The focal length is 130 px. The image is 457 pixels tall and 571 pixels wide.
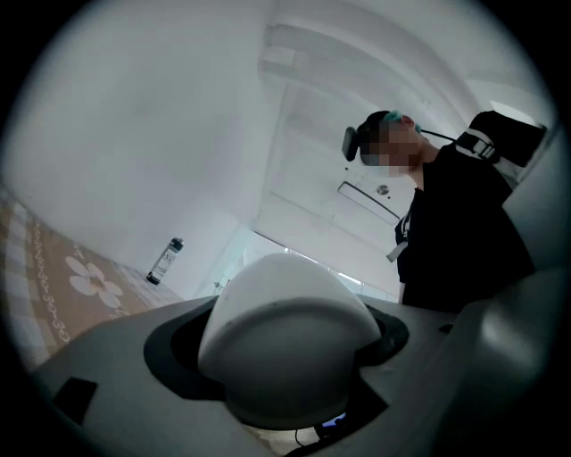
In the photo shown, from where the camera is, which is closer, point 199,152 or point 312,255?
point 199,152

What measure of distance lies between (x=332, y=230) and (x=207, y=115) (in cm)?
317.2

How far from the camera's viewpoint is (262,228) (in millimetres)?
2993

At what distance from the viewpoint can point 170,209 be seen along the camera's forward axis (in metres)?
0.545

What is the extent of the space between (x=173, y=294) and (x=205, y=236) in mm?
584

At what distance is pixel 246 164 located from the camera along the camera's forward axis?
1174 mm

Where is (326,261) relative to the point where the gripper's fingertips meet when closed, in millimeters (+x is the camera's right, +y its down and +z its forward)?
(1001, 781, 3094)

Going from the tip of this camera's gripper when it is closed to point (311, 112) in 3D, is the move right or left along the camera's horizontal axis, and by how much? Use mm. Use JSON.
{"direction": "right", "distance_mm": 331}

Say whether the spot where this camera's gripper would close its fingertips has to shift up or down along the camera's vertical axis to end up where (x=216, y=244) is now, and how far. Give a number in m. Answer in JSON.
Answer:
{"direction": "down", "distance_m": 0.122}

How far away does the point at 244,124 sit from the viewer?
783 millimetres

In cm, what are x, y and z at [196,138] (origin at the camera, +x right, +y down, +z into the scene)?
(-40.6, -40.7, 48.4)

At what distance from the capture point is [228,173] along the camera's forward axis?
3.125 ft

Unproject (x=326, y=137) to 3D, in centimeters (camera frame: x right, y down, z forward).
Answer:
(56.1, -124.0, 161.5)

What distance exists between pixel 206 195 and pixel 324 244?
2.861m

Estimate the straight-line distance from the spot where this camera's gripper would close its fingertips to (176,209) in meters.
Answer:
0.758

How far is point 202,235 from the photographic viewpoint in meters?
0.979

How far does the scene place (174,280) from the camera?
2.560 feet

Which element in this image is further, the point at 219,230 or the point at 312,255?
the point at 312,255

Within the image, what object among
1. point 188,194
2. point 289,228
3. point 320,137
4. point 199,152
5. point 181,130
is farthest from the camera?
point 289,228

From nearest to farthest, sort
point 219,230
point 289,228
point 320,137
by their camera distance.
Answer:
1. point 219,230
2. point 320,137
3. point 289,228

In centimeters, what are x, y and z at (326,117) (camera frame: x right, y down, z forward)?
(52.5, -139.6, 138.0)

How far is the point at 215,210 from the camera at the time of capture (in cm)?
101.3

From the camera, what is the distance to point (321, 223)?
10.399 ft

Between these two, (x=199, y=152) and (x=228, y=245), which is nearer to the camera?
(x=199, y=152)

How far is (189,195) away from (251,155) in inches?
29.31

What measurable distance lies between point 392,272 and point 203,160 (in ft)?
15.861

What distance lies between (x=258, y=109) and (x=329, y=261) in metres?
3.232
